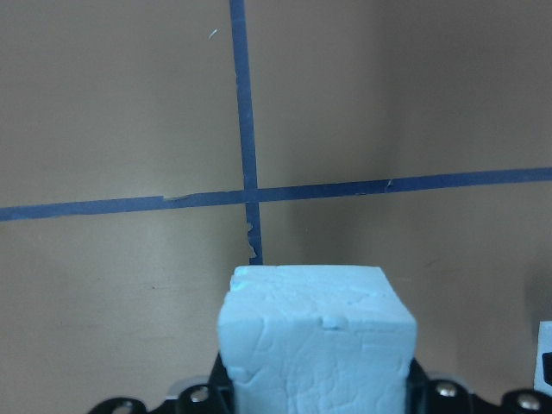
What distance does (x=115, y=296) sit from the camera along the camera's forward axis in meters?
0.302

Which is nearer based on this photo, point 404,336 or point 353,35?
point 404,336

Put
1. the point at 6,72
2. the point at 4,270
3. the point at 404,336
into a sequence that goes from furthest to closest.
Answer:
the point at 4,270, the point at 6,72, the point at 404,336

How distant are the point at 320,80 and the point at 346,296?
186 mm

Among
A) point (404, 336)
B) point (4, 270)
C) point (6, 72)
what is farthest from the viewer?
point (4, 270)

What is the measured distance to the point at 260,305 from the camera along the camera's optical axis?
131 mm

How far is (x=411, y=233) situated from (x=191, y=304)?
0.174m

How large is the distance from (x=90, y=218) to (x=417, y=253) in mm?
244

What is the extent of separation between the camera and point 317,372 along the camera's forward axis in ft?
0.412

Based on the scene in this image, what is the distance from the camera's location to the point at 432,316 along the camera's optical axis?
308 millimetres

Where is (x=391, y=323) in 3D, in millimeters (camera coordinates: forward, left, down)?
(123, -35, 35)

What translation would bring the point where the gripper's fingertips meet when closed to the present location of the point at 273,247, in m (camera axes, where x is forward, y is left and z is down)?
(0.137, 0.016, -0.029)

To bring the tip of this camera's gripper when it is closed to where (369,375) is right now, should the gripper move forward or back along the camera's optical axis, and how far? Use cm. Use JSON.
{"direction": "back", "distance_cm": 3.6}

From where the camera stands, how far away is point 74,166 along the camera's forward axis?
0.287 meters

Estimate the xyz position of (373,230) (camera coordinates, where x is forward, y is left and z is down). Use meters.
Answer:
(0.297, -0.070, 0.016)

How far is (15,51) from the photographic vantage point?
0.274 m

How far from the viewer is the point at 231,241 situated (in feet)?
0.973

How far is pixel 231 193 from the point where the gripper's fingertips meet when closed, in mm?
155

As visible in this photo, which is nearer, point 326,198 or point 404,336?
point 404,336

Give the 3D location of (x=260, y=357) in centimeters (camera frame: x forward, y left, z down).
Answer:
(12.4, 0.5, 4.6)

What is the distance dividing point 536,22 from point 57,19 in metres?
0.329

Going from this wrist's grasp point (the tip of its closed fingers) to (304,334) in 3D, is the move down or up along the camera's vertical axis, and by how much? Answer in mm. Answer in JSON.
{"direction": "up", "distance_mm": 19}

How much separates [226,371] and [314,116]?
0.659 ft

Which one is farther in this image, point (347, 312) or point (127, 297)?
point (127, 297)

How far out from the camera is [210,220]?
0.964 ft

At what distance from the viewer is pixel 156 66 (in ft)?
0.910

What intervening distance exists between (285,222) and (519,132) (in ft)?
0.592
